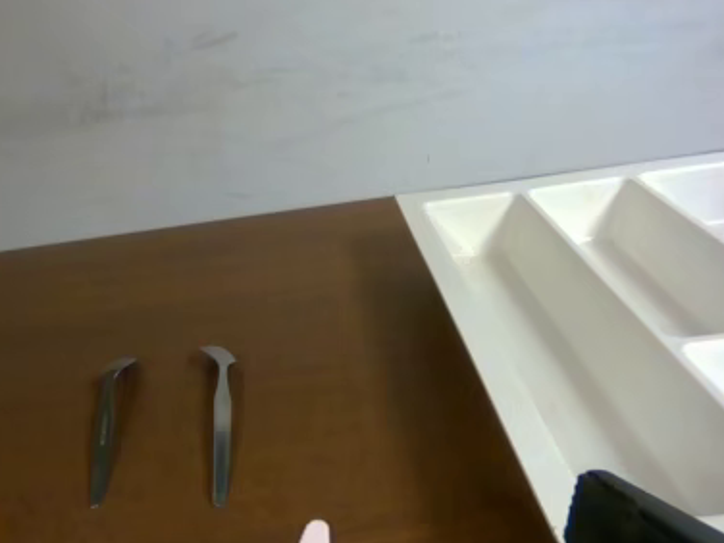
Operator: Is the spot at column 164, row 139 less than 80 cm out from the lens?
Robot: yes
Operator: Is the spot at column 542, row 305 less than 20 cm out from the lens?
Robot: no
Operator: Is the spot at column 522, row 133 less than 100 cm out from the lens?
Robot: yes
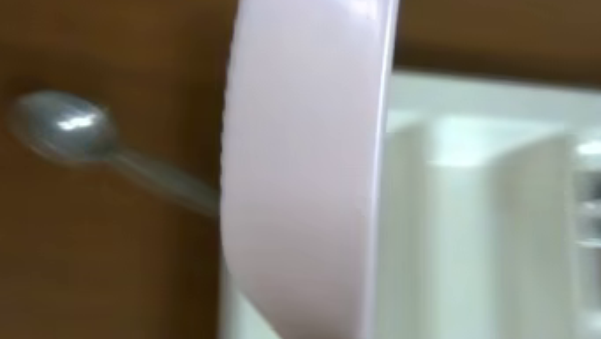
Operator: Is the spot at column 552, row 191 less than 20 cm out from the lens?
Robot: no
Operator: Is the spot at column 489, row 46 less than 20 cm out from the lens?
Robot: no
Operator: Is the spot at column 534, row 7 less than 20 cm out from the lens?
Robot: no
